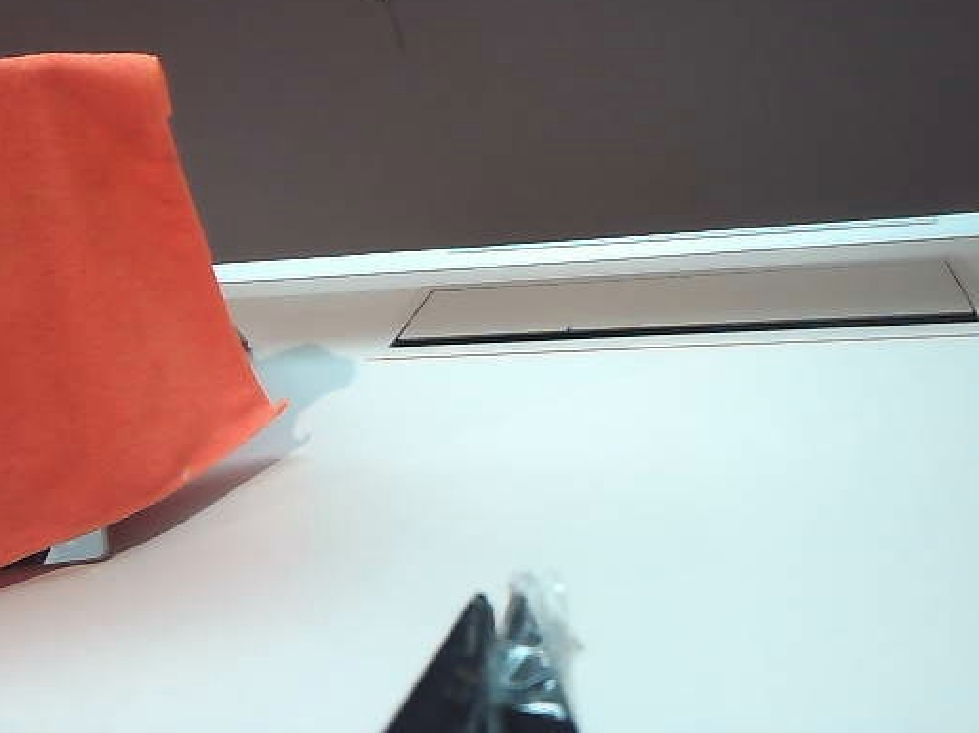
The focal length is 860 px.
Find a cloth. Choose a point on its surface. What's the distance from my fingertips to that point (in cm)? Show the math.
Where the fingertips would meet: at (503, 610), depth ~ 9.6 cm
Cloth: at (109, 376), depth ~ 41.2 cm
Ahead = object depth - fingertip depth = 41.2 - 9.6 = 31.6 cm
Right of the fingertips ~ -21.6 cm
Down from the fingertips ~ 1.1 cm
Total distance = sqrt(ahead**2 + right**2 + down**2) = sqrt(31.6**2 + (-21.6)**2 + 1.1**2) = 38.3 cm
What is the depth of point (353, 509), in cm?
41.9
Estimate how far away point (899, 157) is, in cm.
60.2
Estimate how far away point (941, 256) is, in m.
0.60
